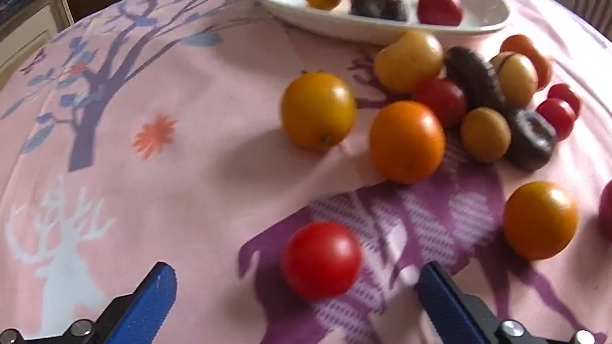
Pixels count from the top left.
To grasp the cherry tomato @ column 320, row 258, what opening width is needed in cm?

2.9 cm

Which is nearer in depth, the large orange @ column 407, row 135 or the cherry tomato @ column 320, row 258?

The cherry tomato

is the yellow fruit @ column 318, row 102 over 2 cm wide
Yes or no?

Yes

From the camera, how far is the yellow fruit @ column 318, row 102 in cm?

13.0 cm

